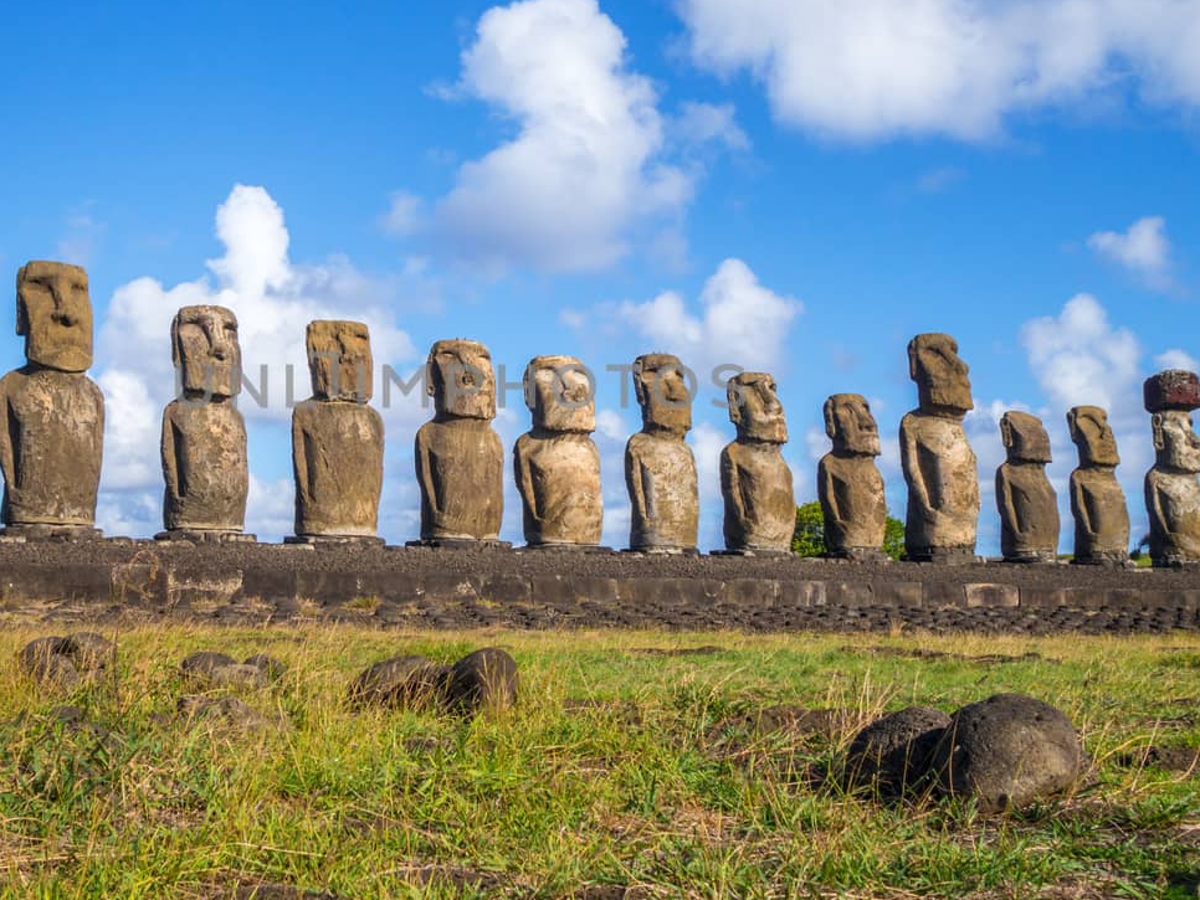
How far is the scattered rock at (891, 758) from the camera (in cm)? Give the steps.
Edges: (845, 784), (952, 719)
Physical size ≈ 40.7 cm
Apparent size = √((952 − 845)² + (784 − 719)²) = 125 px
Focal length ≈ 1530 px
Distance = focal length × physical size / apparent size = 1530 × 40.7 / 125 = 498.2 cm
